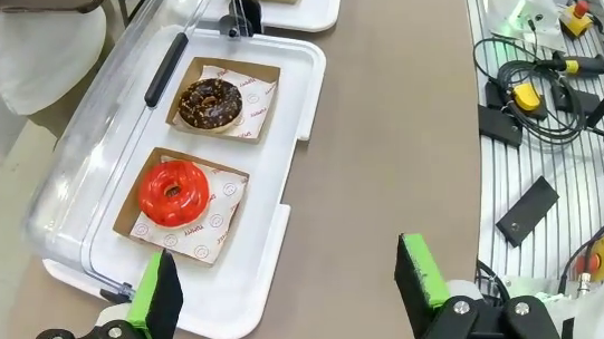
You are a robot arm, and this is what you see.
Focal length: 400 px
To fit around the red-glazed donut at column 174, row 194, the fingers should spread 9 centimeters.
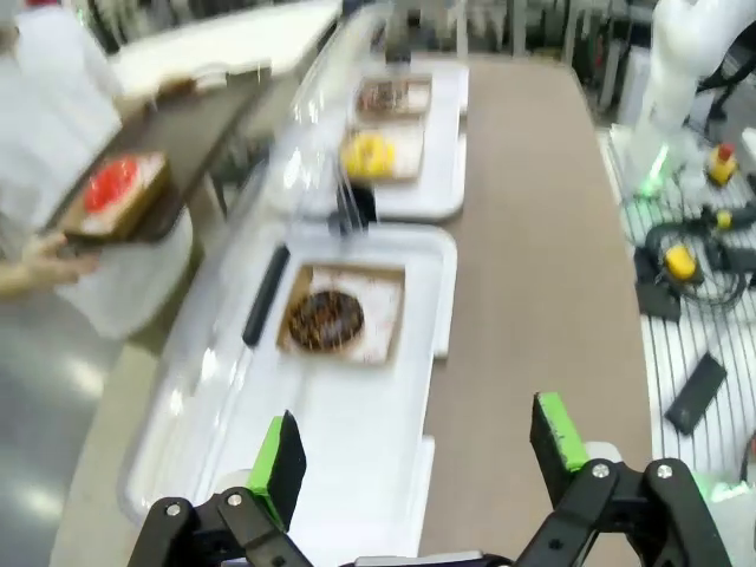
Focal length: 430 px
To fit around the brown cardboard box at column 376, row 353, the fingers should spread 15 centimeters.
